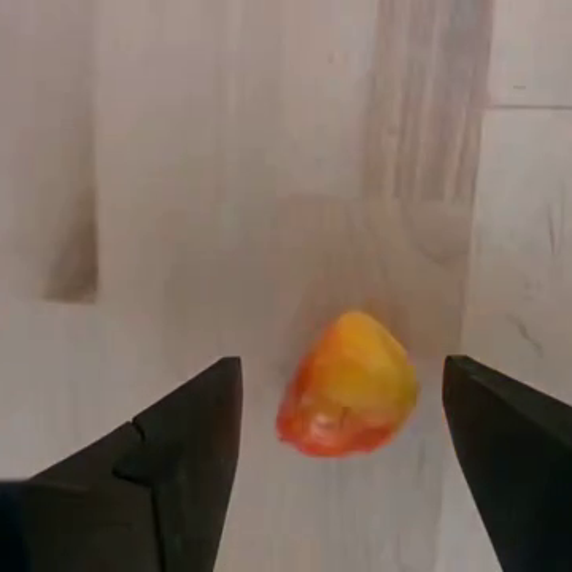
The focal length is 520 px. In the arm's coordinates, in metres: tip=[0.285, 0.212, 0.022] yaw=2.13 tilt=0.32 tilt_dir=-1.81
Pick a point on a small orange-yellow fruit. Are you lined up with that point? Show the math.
Small orange-yellow fruit: pixel (348, 386)
Spot straight below the gripper: (342, 376)
Gap right in the picture ≈ 0.002 m
Gap up in the picture ≈ -0.001 m
Picture right, in the arm's axes = (cos(yaw), sin(yaw)) = (cos(2.13), sin(2.13)) = (-0.531, 0.848)
Picture up, in the arm's axes = (-sin(yaw), cos(yaw)) = (-0.848, -0.531)
Move = gap right * picture right + gap up * picture up = 0.002 * (-0.531, 0.848) + (-0.001) * (-0.848, -0.531) = (0.000, 0.002) m
Target = tip + move = (0.285, 0.212) + (0.000, 0.002) = (0.285, 0.214) m
Length of the move = sqrt(0.000^2 + 0.002^2) = 0.002 m
Lined up (within 0.02 m)? 0.002 < 0.02, so yes
